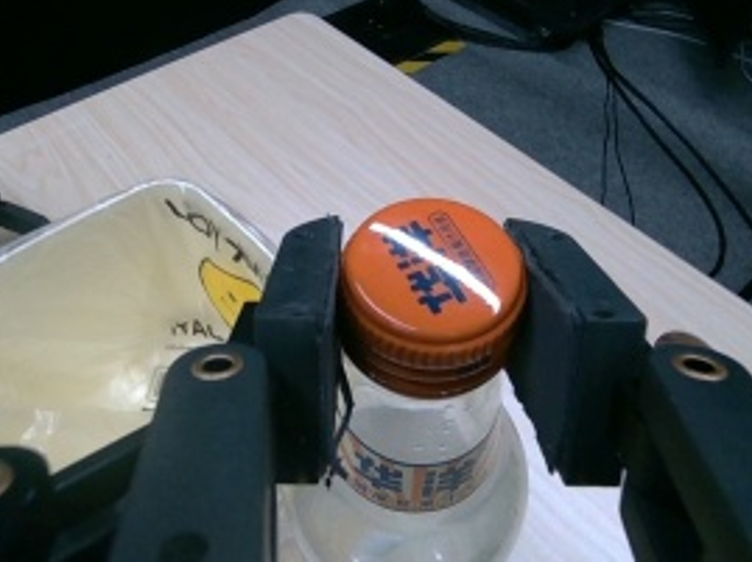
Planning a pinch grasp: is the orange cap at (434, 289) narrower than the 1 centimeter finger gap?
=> no
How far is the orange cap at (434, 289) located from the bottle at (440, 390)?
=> 1.4 centimeters
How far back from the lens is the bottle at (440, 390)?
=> 8.5 centimeters
